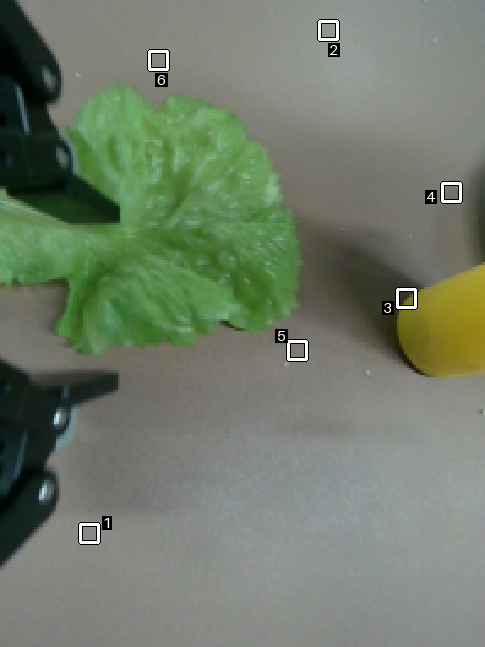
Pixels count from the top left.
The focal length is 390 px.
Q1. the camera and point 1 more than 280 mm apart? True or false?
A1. False

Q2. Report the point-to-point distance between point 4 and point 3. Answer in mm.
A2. 83 mm

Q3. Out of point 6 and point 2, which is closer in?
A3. Point 6

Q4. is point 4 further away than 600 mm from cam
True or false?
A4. False

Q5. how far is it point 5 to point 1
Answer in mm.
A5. 112 mm

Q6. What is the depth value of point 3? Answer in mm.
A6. 209 mm

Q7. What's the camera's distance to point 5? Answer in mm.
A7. 183 mm

